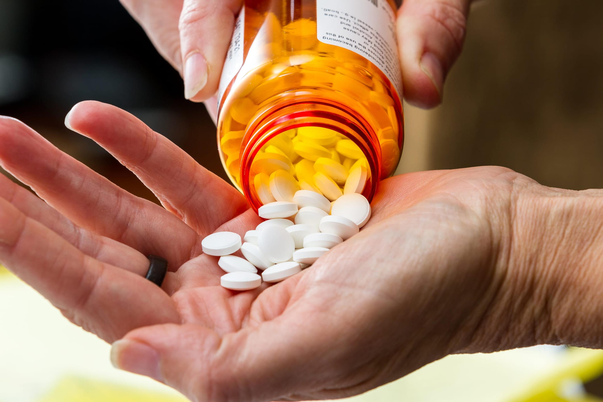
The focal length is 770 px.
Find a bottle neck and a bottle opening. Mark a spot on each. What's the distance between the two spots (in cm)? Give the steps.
Bottle neck: pixel (309, 118), depth ≈ 20.9 cm
Bottle opening: pixel (309, 152), depth ≈ 22.7 cm
Gap across the image ≈ 0.8 cm
Depth gap = 22.7 - 20.9 = 1.8 cm
Distance = √(gap across the image² + depth gap²) = √(0.8² + 1.8²) = 2.0 cm
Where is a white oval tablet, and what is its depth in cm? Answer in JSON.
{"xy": [240, 281], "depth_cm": 19.3}
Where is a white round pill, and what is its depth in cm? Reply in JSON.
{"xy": [353, 208], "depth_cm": 21.8}
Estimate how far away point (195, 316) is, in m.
0.18
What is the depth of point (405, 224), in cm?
18.3
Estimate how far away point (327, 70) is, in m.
0.21
